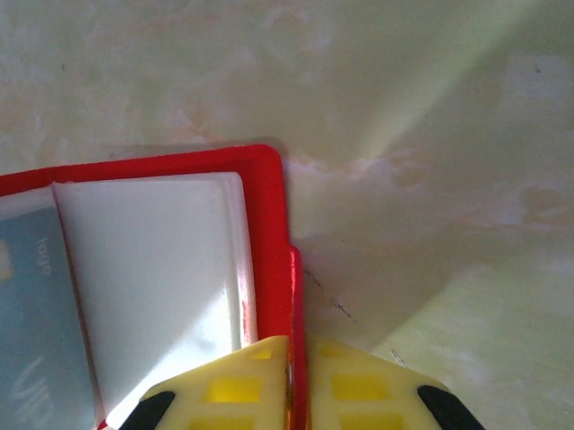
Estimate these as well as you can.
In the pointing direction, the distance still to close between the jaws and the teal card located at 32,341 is 0.02 m.
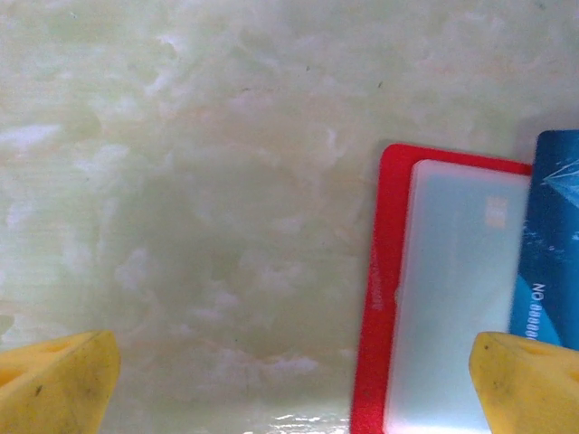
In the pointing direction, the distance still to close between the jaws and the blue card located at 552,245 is 0.03 m.
